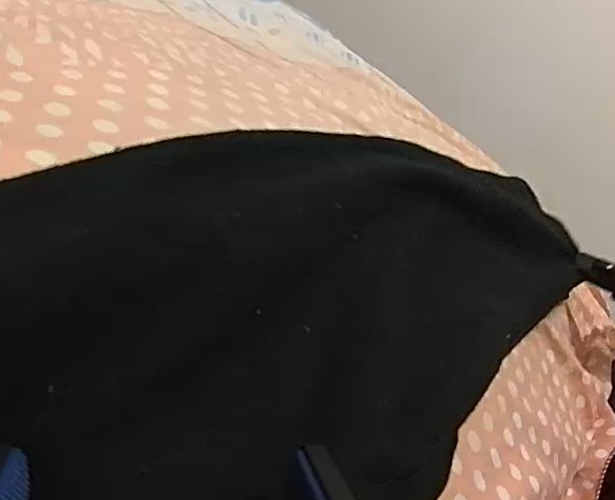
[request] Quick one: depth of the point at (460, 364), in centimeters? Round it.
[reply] Depth: 22 cm.
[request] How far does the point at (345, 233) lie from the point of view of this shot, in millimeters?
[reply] 218 mm from the camera.
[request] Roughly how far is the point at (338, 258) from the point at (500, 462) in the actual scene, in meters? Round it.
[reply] Roughly 0.12 m.
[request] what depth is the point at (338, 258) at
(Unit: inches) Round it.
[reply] 8 in from the camera.
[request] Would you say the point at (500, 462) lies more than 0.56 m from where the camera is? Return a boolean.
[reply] False
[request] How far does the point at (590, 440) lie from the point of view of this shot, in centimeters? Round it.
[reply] The camera is 38 cm from the point at (590, 440).
